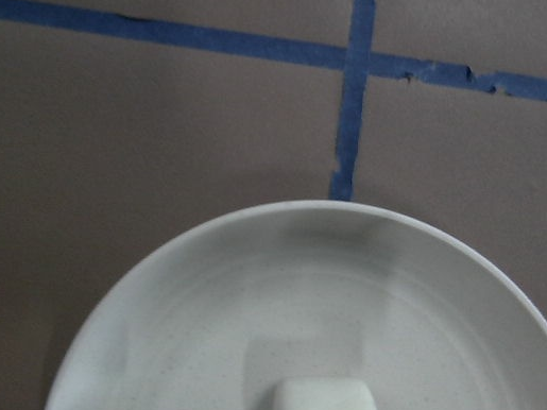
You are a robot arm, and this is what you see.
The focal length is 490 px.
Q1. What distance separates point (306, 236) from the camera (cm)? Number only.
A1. 19.0

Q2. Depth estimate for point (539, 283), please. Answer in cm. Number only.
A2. 20.7

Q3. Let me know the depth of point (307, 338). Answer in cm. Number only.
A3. 19.9

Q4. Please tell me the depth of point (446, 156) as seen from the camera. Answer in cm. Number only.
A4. 20.9

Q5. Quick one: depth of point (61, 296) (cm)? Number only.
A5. 20.0

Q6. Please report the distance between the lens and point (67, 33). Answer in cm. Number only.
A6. 20.5

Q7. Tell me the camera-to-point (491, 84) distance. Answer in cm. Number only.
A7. 21.1

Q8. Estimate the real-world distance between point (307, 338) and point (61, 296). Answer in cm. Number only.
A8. 10.2

